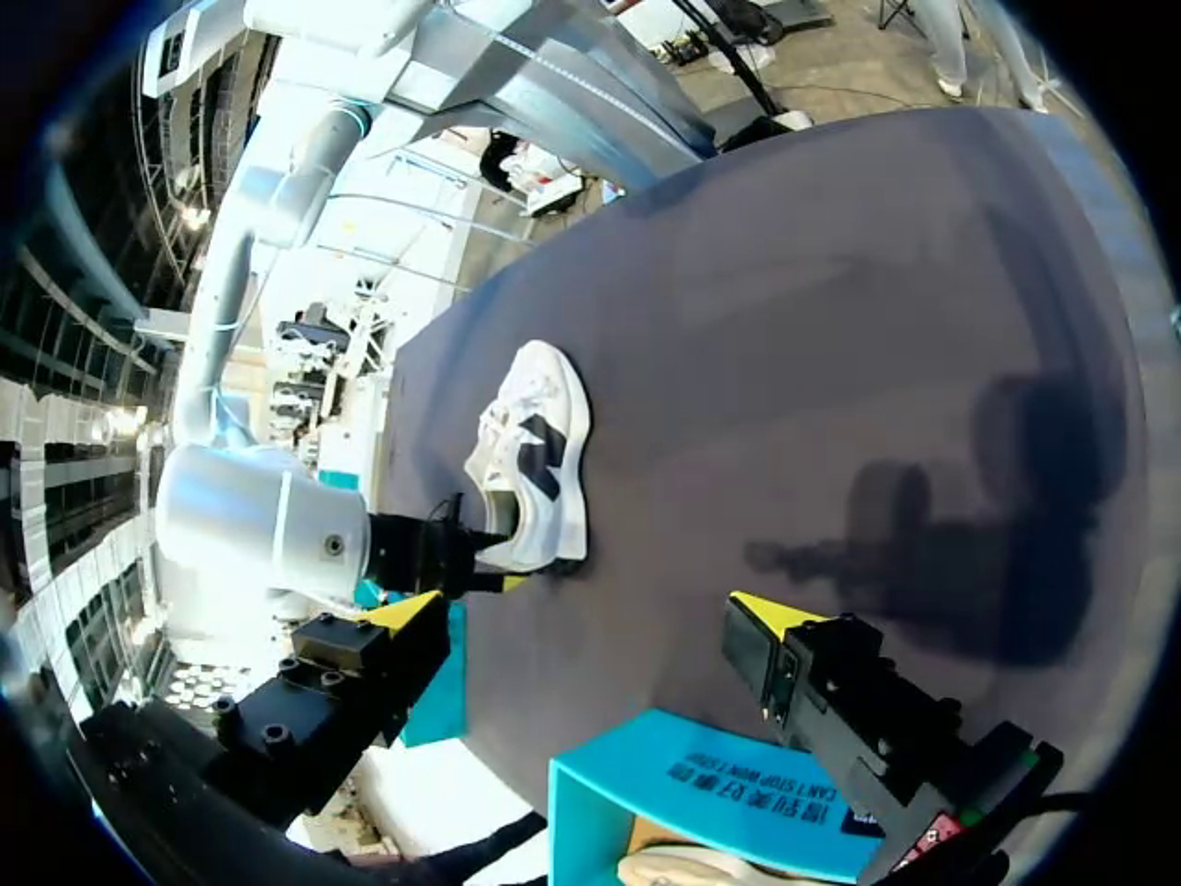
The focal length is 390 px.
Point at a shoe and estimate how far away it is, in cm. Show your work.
Pixel: (532, 453)
Edge pixels: (469, 455), (582, 458)
Apparent size = √((582 − 469)² + (458 − 455)²) = 113 px
True size ≈ 13.1 cm
Distance from the camera = focal length × true size ÷ apparent size = 390 × 13.1 ÷ 113 = 45.2 cm
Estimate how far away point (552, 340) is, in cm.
54.7
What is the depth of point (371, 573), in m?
0.286
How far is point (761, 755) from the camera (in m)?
0.235
